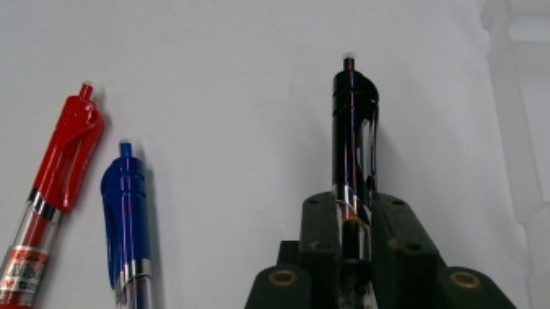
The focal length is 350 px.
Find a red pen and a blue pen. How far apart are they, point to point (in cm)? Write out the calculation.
Red pen: pixel (77, 135), depth ≈ 14.4 cm
Blue pen: pixel (124, 191), depth ≈ 13.2 cm
Offset in the image plane ≈ 3.4 cm
Depth offset = 14.4 − 13.2 = 1.2 cm
Straight-line distance = √(offset in the image plane² + depth offset²) = √(3.4² + 1.2²) = 3.6 cm
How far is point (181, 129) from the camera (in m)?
0.15
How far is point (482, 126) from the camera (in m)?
0.15
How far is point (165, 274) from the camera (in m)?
0.13
